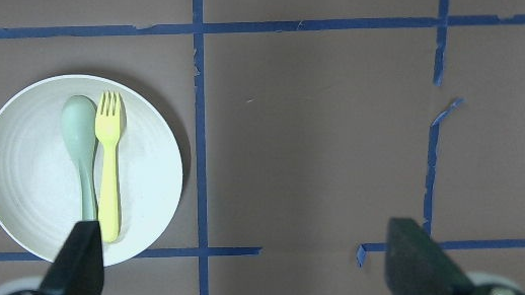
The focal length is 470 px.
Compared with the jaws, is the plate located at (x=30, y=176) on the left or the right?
left
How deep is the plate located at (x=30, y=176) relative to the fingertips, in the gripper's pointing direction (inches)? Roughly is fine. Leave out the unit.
12
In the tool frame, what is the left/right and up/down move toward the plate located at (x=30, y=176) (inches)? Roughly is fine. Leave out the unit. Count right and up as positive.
(-8, -4)
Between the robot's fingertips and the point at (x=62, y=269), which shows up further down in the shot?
the point at (x=62, y=269)
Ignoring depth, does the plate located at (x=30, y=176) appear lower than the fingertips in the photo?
no
